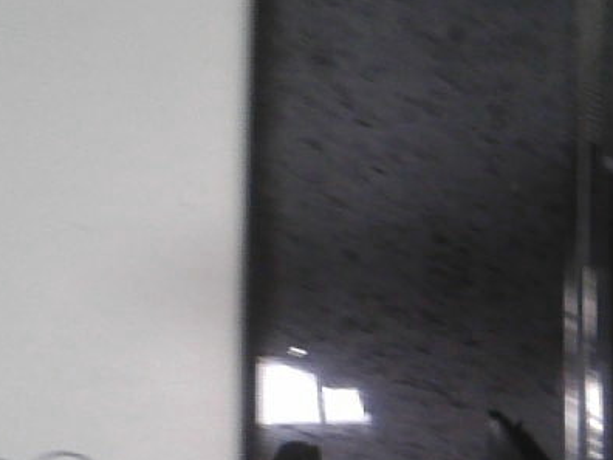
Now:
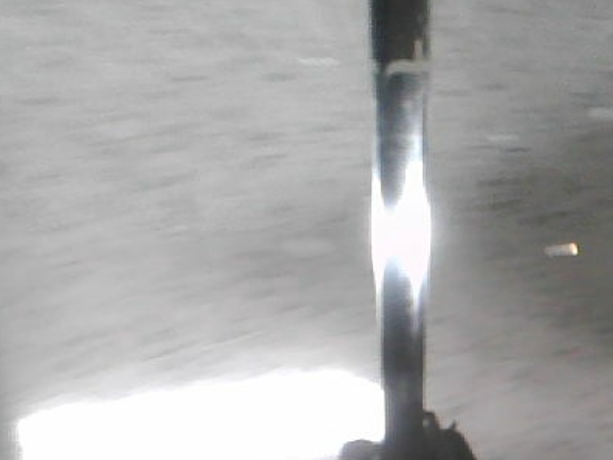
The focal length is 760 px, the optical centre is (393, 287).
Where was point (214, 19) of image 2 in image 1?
out of view
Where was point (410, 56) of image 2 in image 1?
moved
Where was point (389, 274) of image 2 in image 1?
moved
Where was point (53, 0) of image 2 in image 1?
out of view
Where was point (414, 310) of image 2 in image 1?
moved
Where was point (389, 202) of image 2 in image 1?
moved
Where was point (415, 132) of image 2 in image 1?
moved
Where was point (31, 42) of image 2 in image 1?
out of view
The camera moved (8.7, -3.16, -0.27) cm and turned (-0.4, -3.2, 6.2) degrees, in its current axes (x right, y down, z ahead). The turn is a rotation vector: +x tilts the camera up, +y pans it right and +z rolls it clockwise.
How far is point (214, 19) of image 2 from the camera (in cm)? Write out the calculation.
Same point in image 1: out of view, so can't triangulate
Estimated depth ≈ 20.2 cm
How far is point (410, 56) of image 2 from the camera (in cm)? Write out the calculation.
Same point in image 1: it moved, so can't triangulate
Estimated depth ≈ 9.1 cm
